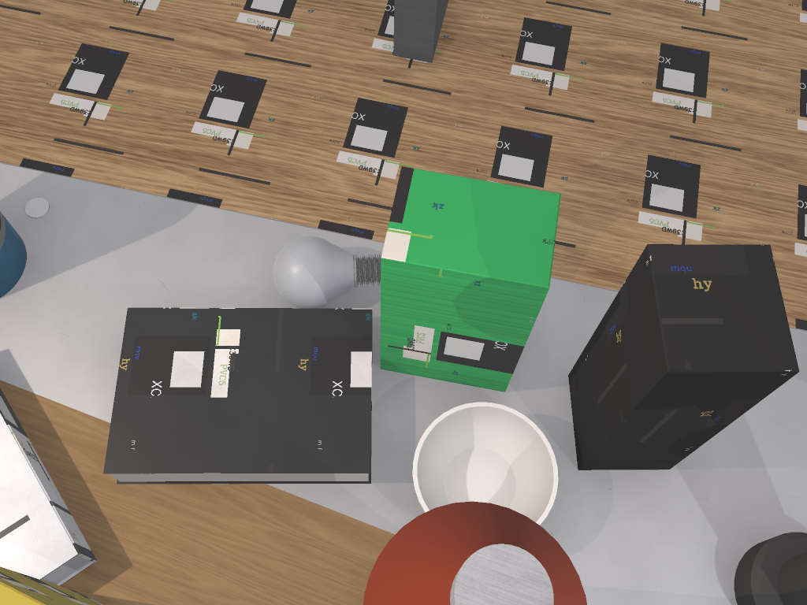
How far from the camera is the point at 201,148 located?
1481 millimetres

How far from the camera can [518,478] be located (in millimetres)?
571

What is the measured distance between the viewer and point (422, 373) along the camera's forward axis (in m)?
0.599

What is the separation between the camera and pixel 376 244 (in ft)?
2.142

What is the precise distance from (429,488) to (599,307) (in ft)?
0.641

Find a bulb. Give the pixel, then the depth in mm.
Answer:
[321,272], 585 mm

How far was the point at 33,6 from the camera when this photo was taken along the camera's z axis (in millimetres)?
1612

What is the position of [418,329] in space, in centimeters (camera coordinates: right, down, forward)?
(1.0, 1.7, 52.9)

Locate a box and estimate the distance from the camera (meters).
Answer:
(679,355), 0.403 meters

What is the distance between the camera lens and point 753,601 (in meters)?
0.518

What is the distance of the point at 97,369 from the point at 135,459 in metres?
0.094

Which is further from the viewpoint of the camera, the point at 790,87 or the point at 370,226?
the point at 790,87

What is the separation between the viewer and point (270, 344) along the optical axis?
0.580m

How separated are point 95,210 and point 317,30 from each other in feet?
3.458

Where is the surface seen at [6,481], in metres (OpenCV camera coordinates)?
(-0.255, 0.115, 0.530)

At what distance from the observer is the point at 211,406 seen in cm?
56.0

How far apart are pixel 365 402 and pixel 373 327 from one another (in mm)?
77

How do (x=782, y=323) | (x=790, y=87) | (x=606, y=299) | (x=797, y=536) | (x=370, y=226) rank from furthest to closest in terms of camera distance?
(x=790, y=87) > (x=370, y=226) > (x=606, y=299) > (x=797, y=536) > (x=782, y=323)

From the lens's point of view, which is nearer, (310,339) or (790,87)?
(310,339)
